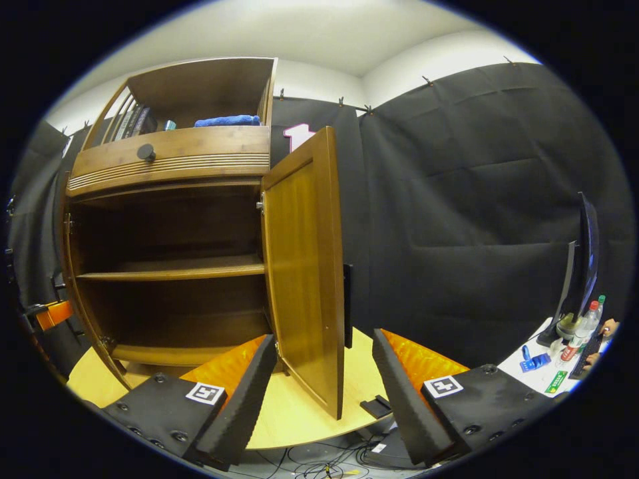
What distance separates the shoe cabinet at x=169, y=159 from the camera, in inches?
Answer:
5 inches
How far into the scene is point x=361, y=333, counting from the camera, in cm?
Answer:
28 centimeters
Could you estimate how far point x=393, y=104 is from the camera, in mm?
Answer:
370 millimeters
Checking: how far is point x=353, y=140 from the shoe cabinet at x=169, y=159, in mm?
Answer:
410 millimeters
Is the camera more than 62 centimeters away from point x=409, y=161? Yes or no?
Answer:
no
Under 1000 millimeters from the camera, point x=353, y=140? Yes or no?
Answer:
yes
